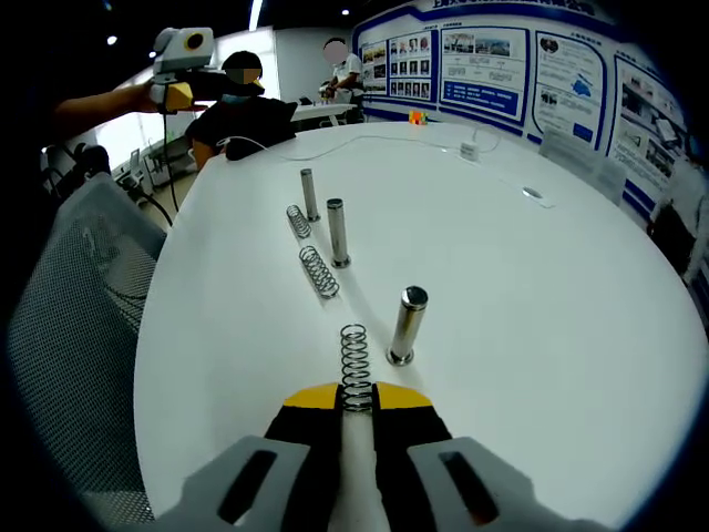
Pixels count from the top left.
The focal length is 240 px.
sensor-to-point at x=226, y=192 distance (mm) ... 340
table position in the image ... x=531, y=333
